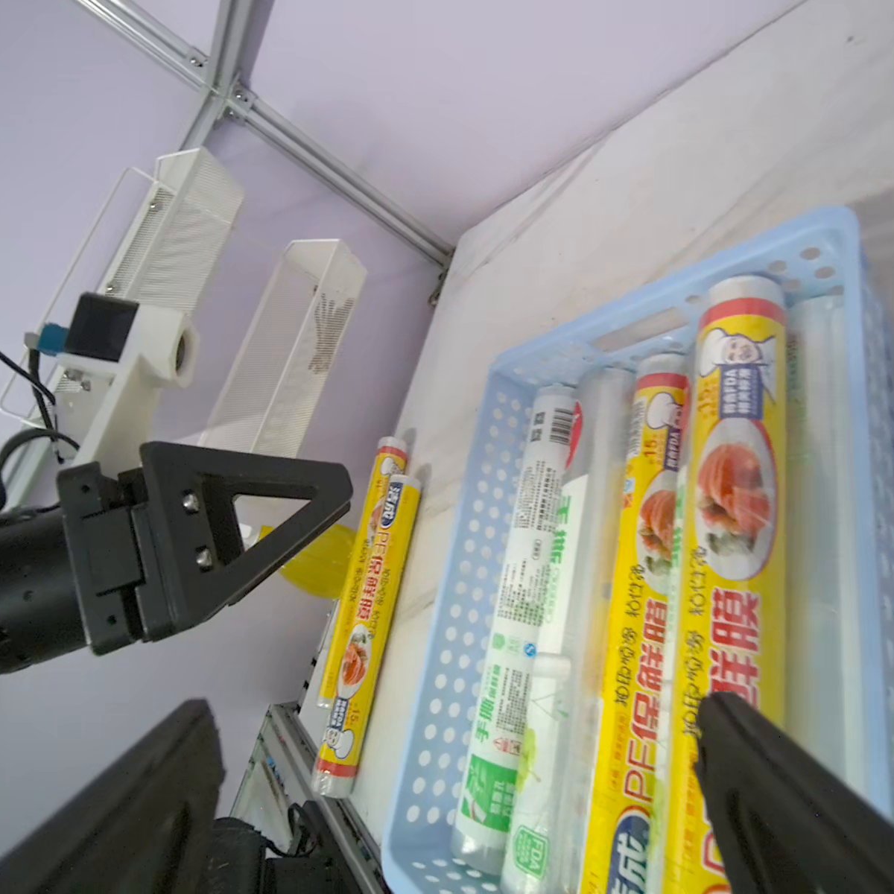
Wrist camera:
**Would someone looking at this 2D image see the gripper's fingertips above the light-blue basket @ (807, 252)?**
No.

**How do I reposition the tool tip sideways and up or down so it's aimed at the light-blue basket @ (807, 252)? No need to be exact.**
Right by 7 in, then up by 2 in.

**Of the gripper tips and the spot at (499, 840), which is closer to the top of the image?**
The gripper tips.

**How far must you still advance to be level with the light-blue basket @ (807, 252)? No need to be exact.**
7 in.

